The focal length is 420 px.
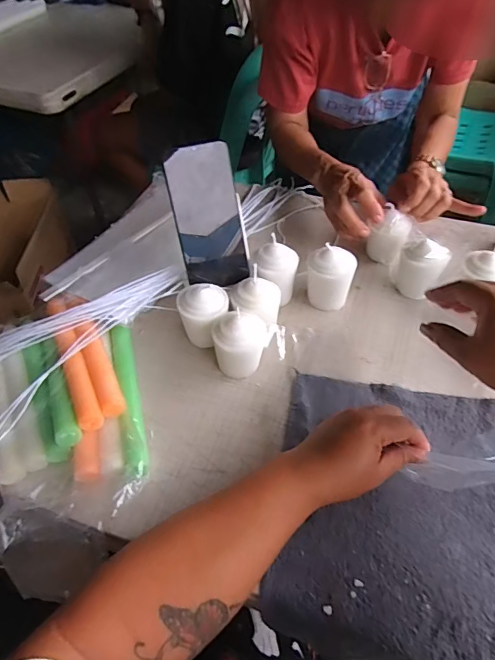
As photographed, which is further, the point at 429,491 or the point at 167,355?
the point at 167,355

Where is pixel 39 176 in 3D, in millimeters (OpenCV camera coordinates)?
(-683, -504, 1380)

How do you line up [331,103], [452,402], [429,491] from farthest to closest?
[331,103], [452,402], [429,491]

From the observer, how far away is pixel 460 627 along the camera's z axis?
0.320 m

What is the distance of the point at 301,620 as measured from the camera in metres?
0.328

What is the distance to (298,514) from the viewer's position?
1.100 feet

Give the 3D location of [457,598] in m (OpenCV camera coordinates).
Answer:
(0.166, 0.212, 0.332)

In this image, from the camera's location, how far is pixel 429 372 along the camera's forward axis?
18.95 inches

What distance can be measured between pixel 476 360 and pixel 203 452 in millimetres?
260

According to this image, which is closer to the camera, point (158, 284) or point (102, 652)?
point (102, 652)

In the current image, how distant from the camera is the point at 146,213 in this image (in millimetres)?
604

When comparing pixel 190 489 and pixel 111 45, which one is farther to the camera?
pixel 111 45

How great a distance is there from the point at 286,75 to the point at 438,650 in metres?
0.746

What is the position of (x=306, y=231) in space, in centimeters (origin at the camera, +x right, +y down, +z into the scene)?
(9.2, -15.4, 65.8)

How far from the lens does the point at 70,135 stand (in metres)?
1.404

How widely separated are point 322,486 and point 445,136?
0.646 m

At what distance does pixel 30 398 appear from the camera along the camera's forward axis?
42.2cm

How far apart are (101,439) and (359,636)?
0.273 metres

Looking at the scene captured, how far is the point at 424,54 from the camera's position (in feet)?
2.168

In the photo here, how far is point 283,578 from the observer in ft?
1.133

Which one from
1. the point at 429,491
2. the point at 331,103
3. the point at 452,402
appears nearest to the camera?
the point at 429,491

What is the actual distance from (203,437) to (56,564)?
23.4cm

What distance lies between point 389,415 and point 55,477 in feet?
1.030
